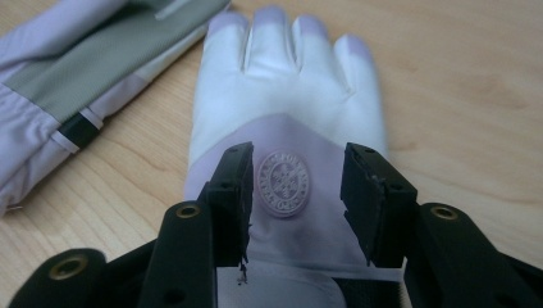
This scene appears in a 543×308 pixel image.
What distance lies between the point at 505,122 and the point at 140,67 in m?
0.236

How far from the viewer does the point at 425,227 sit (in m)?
0.065

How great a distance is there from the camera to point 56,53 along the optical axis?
0.588 feet

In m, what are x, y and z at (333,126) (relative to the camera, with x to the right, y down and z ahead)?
(0.037, -0.017, 0.163)

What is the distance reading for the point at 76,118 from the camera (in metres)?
0.166

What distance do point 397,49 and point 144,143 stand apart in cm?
19.0

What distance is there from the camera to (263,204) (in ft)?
0.437

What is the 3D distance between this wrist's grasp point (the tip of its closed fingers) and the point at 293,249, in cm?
3.6

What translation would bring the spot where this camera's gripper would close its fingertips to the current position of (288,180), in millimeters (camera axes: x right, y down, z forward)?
(0, 5, 27)

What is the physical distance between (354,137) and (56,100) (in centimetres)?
17.8

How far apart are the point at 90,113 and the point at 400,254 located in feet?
0.598

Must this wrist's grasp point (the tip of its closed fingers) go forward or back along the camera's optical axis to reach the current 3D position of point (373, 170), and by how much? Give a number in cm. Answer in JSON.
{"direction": "back", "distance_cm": 3.0}

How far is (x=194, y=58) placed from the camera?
0.694ft

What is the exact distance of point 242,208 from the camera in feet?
0.260

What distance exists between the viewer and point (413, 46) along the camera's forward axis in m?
0.203

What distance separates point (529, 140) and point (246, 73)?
17.4cm

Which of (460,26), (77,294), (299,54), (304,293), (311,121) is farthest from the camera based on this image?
(460,26)

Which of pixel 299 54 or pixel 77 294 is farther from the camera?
pixel 299 54

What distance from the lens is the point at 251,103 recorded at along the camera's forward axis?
167 millimetres

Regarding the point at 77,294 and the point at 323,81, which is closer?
the point at 77,294

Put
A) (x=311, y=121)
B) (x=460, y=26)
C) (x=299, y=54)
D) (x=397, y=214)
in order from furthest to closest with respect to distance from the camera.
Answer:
(x=460, y=26)
(x=299, y=54)
(x=311, y=121)
(x=397, y=214)

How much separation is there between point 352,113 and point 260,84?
2.33 inches

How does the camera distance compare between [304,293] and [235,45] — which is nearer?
[304,293]

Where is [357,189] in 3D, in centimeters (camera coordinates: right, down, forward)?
(2.8, 1.1, 8.9)

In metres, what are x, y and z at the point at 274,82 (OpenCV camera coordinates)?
(0.003, -0.045, 0.173)

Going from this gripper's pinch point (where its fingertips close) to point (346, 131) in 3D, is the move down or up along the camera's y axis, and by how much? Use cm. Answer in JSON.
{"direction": "up", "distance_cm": 2.2}

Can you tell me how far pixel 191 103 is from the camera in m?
0.192
